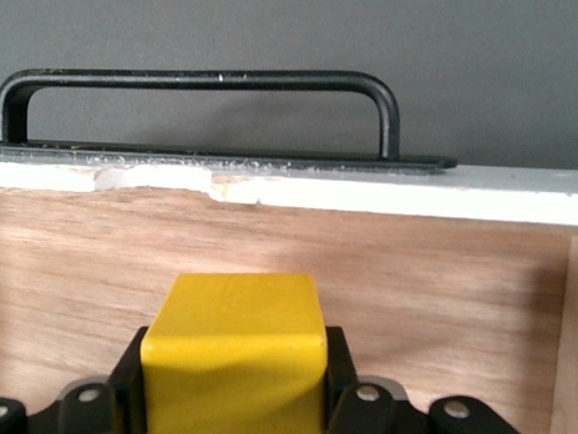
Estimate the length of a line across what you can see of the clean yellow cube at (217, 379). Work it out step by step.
Actual size ≈ 4.7 cm
Edge pixels: (145, 379), (323, 379)
Size in the image = 323 − 145 = 178 px
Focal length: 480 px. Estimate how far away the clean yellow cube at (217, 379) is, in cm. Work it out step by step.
Distance = focal length × actual size / size in the image = 480 × 4.7 / 178 = 12.7 cm
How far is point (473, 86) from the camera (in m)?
0.295
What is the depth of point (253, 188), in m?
0.146
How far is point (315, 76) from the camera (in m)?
0.173
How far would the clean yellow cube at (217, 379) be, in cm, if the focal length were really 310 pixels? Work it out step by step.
Distance = focal length × actual size / size in the image = 310 × 4.7 / 178 = 8.2 cm
